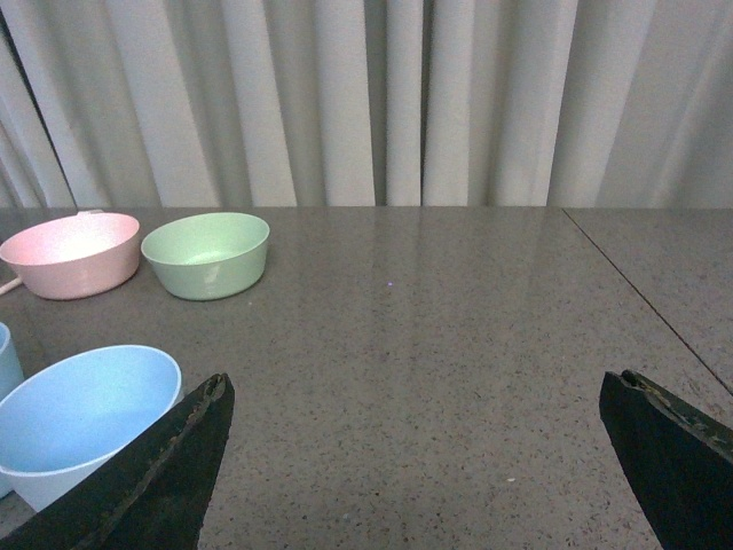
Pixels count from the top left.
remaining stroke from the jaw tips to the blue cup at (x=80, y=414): 9.1 centimetres
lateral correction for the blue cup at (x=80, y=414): left
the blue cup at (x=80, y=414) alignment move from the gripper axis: left: 15.7 centimetres, down: 10.7 centimetres
